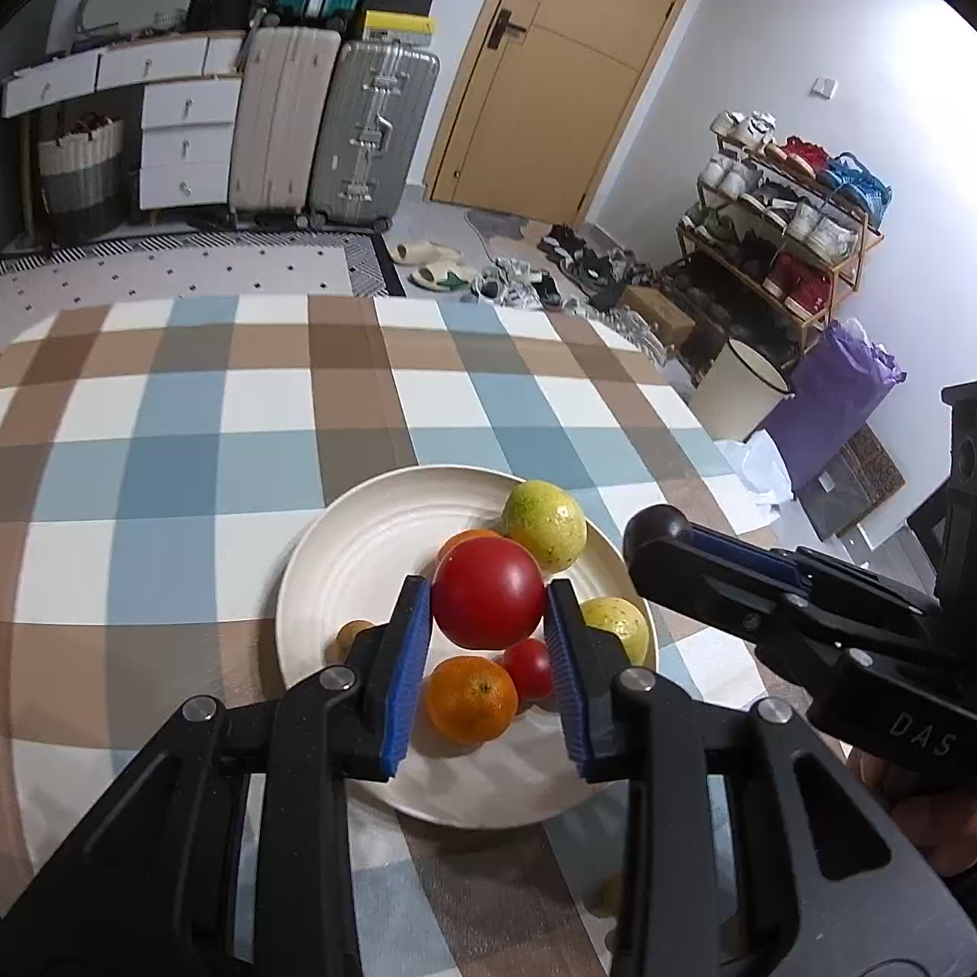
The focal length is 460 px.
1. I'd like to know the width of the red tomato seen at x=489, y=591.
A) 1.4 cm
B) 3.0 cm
B
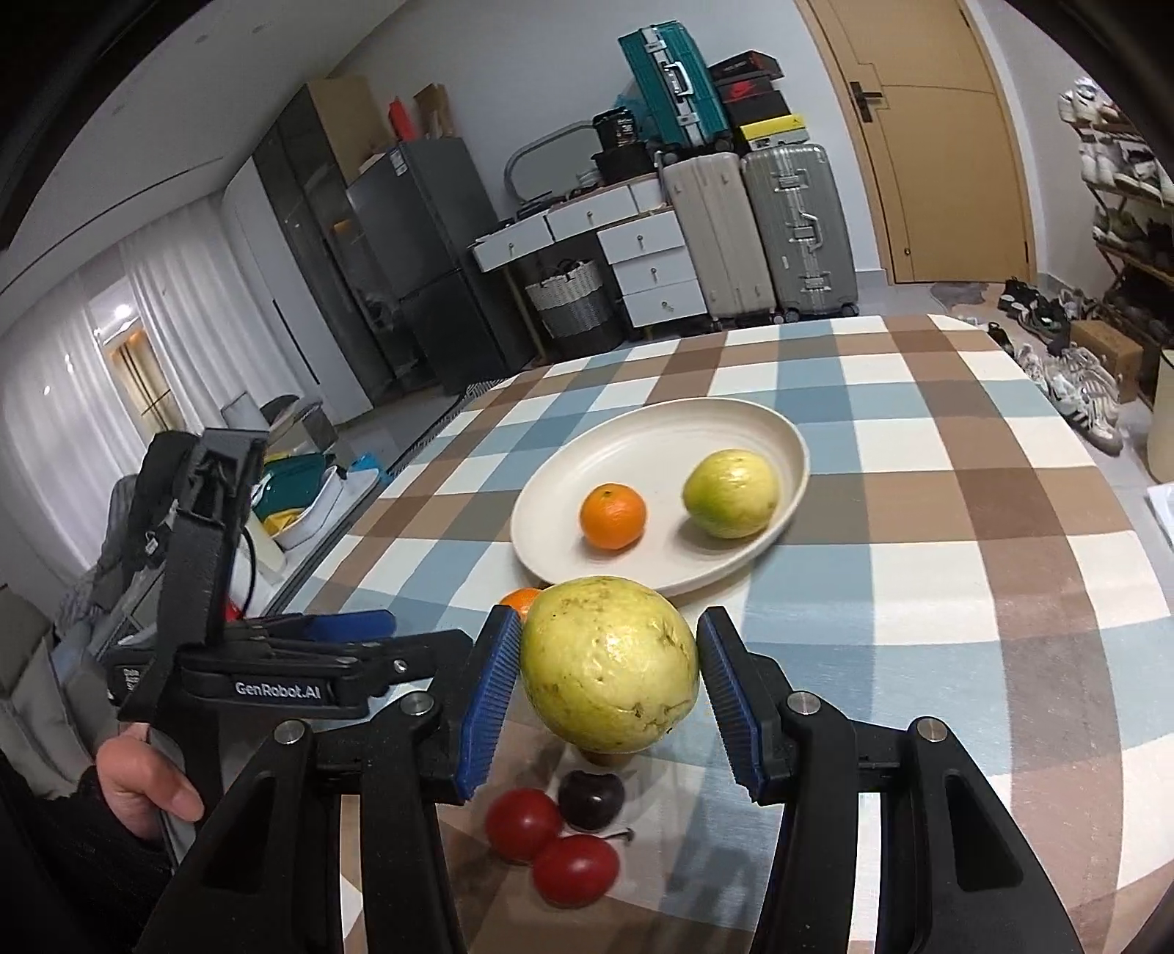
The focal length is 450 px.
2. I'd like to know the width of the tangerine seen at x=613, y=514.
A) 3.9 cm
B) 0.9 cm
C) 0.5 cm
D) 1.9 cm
A
